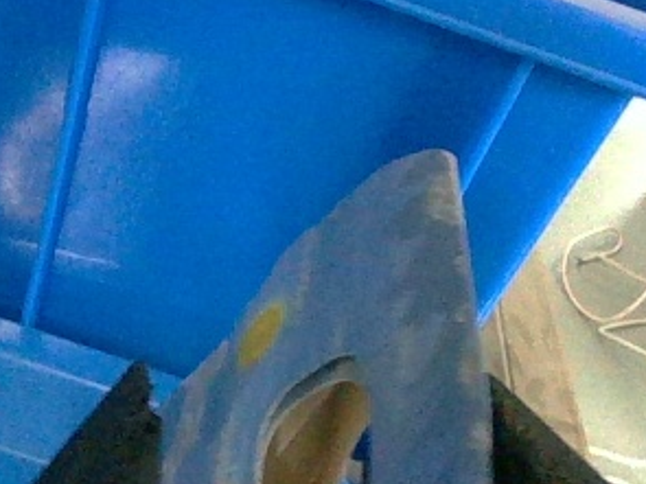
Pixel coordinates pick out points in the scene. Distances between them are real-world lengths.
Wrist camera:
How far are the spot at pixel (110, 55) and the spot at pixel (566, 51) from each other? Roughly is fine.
Roughly 11 cm.

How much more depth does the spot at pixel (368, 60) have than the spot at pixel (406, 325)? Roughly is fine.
Roughly 11 cm.

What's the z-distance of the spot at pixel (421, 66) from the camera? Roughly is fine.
Roughly 21 cm.

